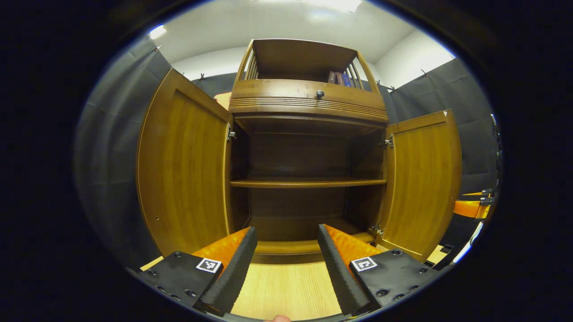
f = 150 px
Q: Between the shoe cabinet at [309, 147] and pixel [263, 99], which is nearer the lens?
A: Pixel [263, 99]
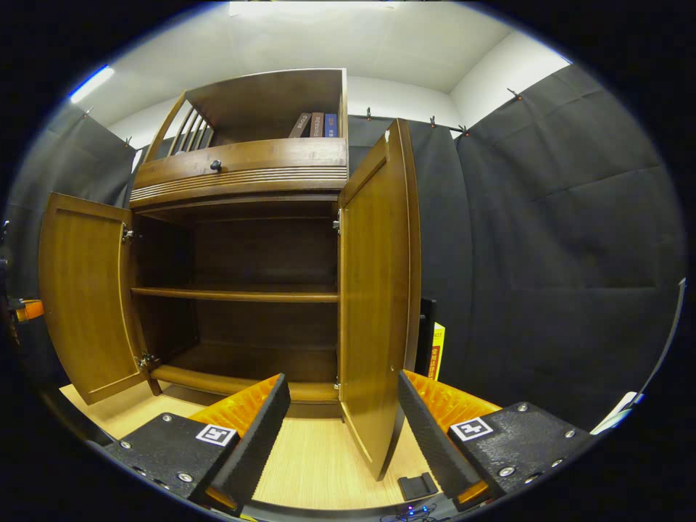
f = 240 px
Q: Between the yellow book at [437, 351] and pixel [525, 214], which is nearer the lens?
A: The yellow book at [437, 351]
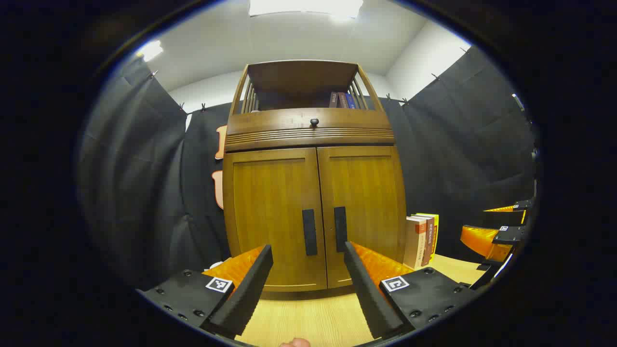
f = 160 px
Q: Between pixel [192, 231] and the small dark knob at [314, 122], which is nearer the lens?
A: The small dark knob at [314, 122]
